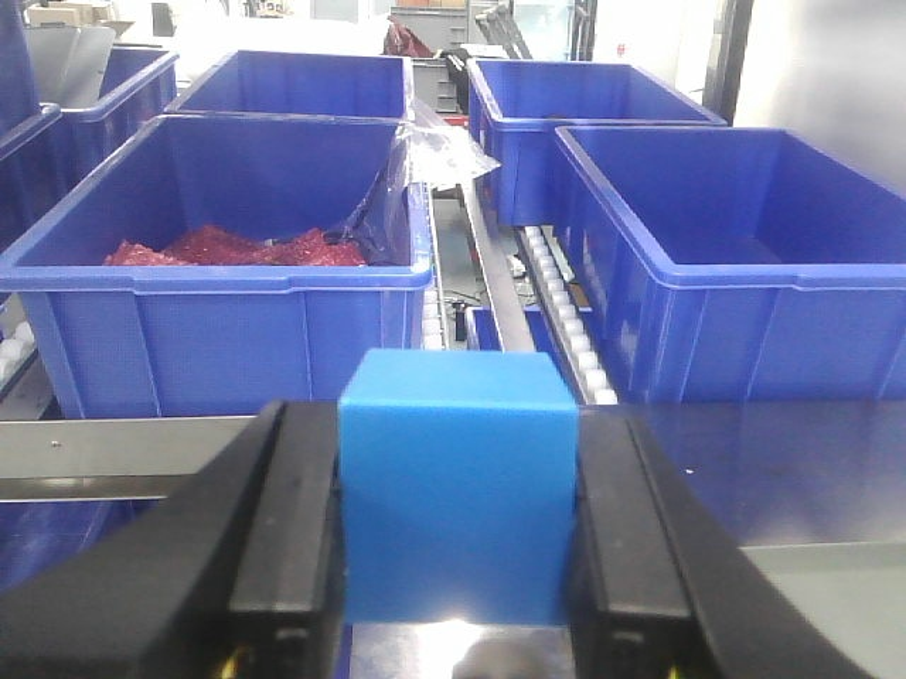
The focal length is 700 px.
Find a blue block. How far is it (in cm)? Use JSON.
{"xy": [457, 439], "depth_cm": 9.3}
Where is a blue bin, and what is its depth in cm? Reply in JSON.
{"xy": [136, 340], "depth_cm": 59.6}
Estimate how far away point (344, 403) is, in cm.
9.4
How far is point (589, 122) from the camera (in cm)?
102.7
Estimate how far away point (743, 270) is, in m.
0.61
